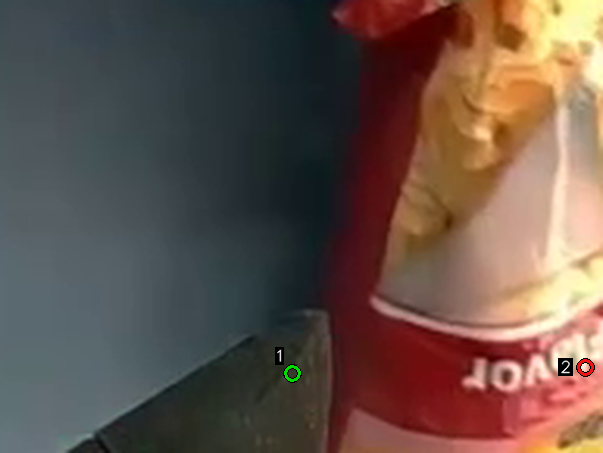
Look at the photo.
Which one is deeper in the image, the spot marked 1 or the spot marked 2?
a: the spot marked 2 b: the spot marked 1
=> a
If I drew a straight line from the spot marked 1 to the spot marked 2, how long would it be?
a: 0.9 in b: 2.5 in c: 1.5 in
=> b
